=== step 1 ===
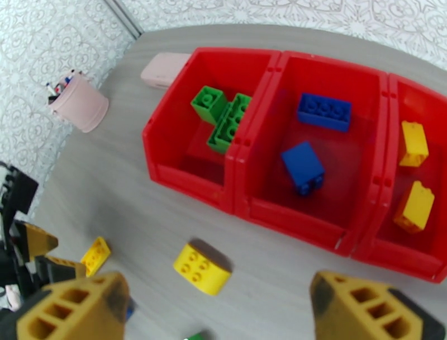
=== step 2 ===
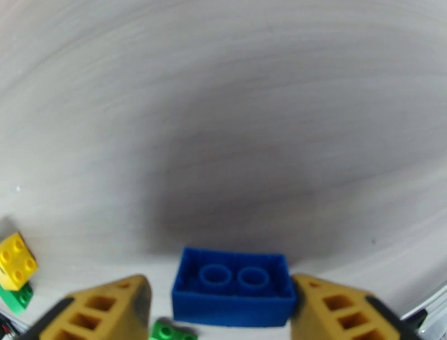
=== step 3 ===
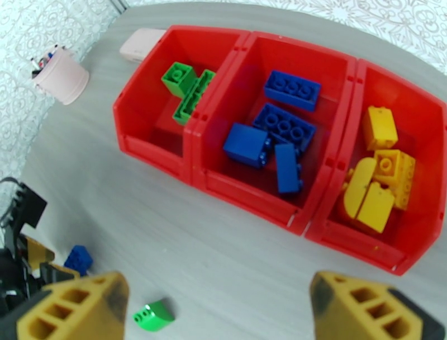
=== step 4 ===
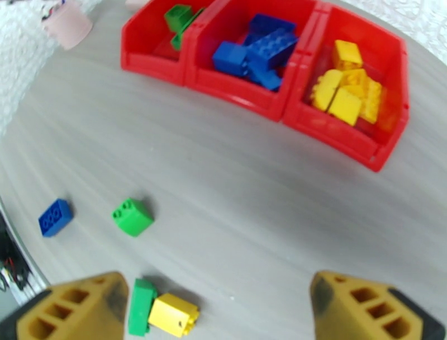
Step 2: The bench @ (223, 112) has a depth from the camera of 9 centimeters.
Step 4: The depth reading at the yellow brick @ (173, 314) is 19 centimeters.
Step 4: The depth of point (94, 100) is 33 centimeters.
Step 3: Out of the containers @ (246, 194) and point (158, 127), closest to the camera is the containers @ (246, 194).
